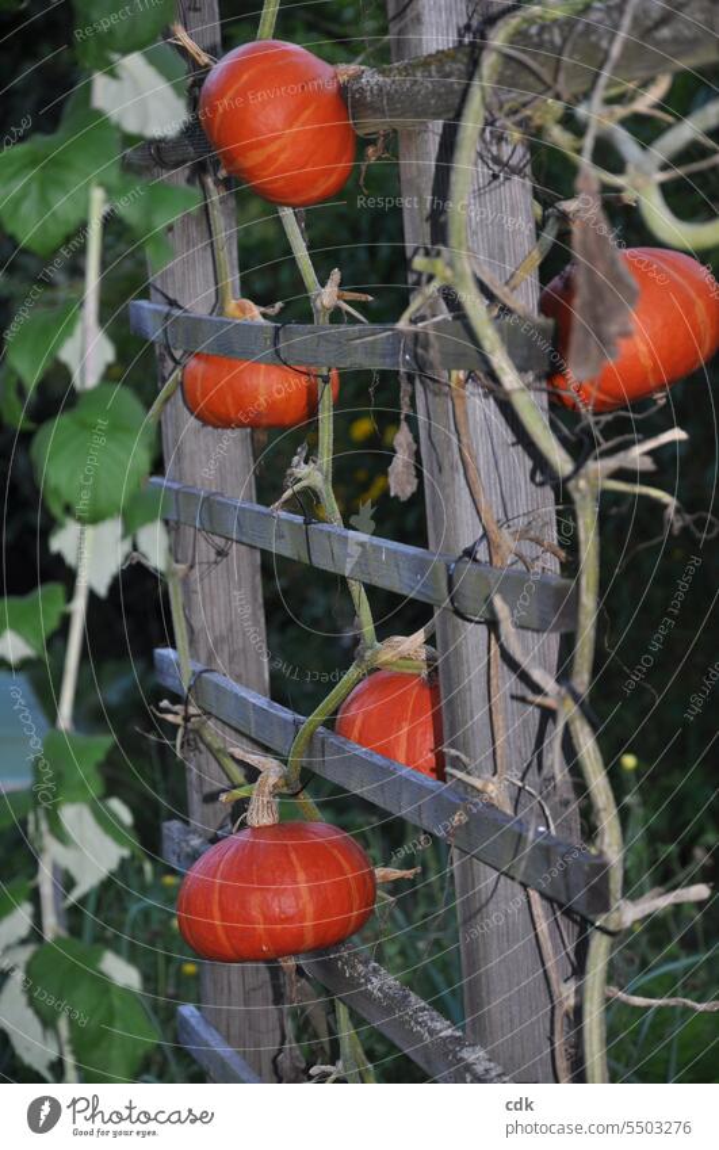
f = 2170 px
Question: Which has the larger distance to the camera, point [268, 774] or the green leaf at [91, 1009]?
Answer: point [268, 774]

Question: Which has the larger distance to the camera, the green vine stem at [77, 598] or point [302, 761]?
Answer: point [302, 761]

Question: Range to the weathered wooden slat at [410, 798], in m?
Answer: 1.87 meters

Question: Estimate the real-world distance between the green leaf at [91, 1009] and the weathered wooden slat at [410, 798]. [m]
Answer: 0.34 meters

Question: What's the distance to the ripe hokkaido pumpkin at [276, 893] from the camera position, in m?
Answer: 1.94 meters

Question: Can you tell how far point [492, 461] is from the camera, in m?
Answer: 1.76 meters

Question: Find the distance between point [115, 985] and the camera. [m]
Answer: 1.73 meters

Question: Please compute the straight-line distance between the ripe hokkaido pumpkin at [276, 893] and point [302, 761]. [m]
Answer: 0.16 meters

